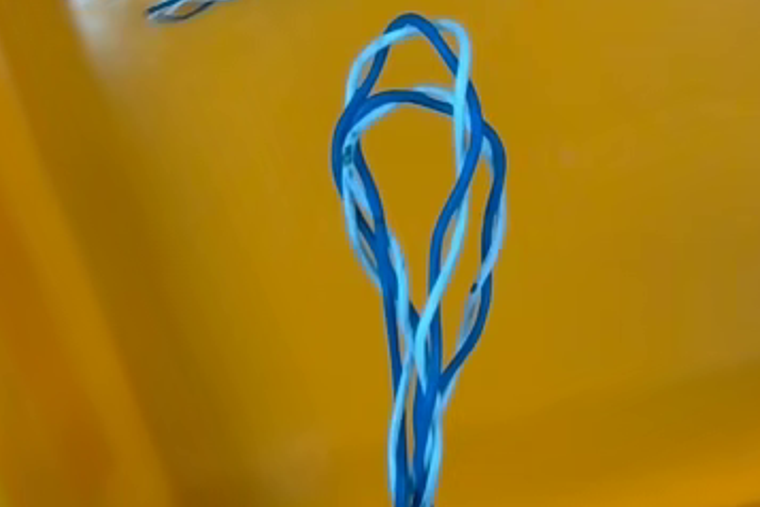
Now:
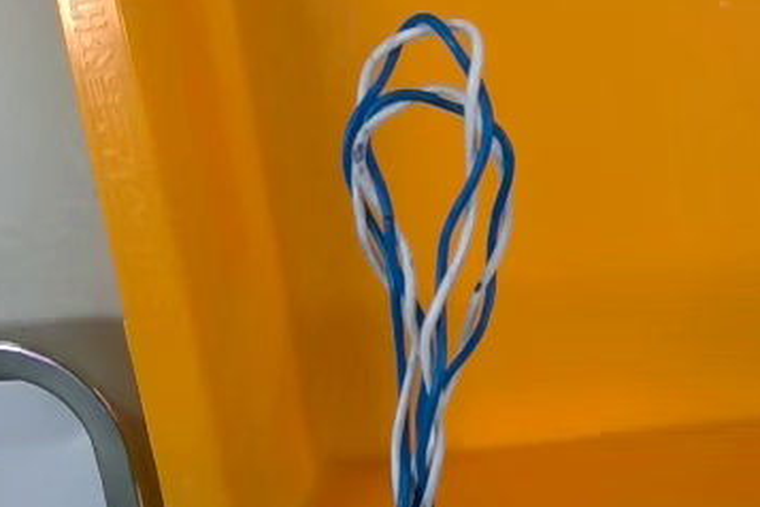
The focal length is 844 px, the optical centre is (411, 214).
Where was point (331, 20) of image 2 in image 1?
[166, 213]
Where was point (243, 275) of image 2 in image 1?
[113, 494]
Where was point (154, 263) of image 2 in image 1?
out of view
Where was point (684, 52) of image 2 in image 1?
[532, 207]
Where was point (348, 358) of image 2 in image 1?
out of view
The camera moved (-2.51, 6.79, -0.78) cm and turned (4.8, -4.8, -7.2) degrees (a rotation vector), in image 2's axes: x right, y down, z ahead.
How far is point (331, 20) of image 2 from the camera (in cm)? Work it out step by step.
Match in image 1: (166, 213)
Lens distortion: small
Corrected for the turn = (166, 213) rotated by (-4.8, 4.8, 7.2) degrees = (238, 257)
Disparity in y = 257 - 20 = 237 px
Pixels from centre = 257 - 214 = 43 px
Depth = (focal length * move down - pixels from centre * move ahead) / disparity = (844 * 6.79 - 43 * (-0.78)) / 237 = (5730.76 - (-33.54)) / 237 = 5764.3 / 237 = 24.3 cm
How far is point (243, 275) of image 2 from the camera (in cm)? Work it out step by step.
Match in image 1: (113, 494)
Lens distortion: small
Corrected for the turn = (113, 494) rotated by (-4.8, 4.8, 7.2) degrees = (146, 530)
Disparity in y = 530 - 275 = 255 px
Pixels from centre = 530 - 214 = 316 px
Depth = (focal length * move down - pixels from centre * move ahead) / disparity = (844 * 6.79 - 316 * (-0.78)) / 255 = (5730.76 - (-246.48)) / 255 = 5977.24 / 255 = 23.4 cm
